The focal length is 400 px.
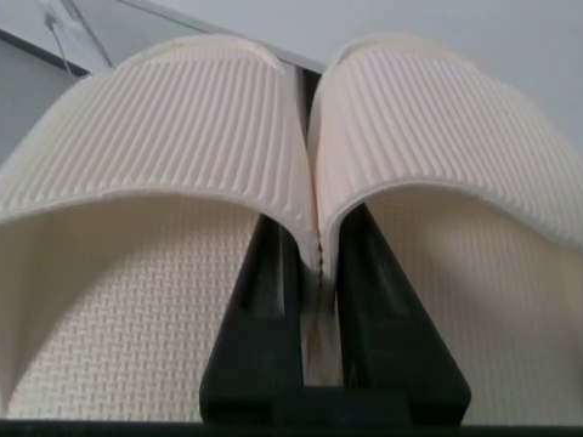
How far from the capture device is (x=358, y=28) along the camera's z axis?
33.7cm

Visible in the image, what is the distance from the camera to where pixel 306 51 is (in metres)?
0.33

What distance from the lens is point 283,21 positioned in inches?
13.70

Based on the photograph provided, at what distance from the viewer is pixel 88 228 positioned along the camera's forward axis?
183 millimetres

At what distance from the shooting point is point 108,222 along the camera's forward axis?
18.5cm

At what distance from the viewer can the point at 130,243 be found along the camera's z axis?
191mm

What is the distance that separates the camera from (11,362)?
0.17 meters

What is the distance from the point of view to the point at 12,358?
16.9 centimetres

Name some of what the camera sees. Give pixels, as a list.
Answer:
- cream slippers (177, 158)
